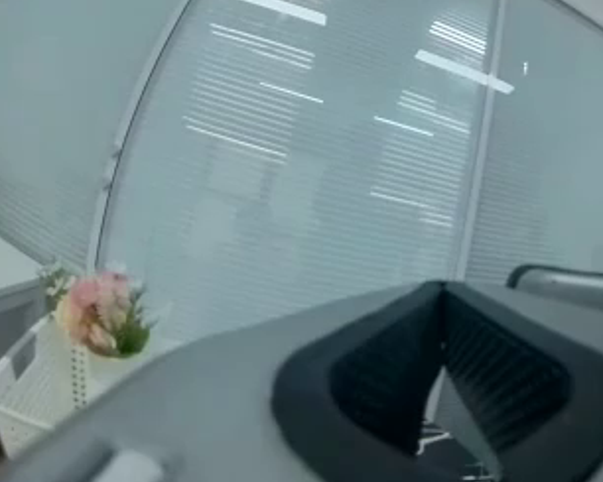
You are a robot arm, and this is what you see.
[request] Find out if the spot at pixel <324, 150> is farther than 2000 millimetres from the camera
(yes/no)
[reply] No
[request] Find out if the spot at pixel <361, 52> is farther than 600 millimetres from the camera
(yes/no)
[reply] Yes
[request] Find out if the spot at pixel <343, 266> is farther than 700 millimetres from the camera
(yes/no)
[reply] Yes
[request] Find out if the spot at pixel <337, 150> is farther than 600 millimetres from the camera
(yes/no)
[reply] Yes
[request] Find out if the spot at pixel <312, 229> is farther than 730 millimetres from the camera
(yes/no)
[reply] Yes
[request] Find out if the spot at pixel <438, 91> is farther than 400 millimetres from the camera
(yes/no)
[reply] Yes
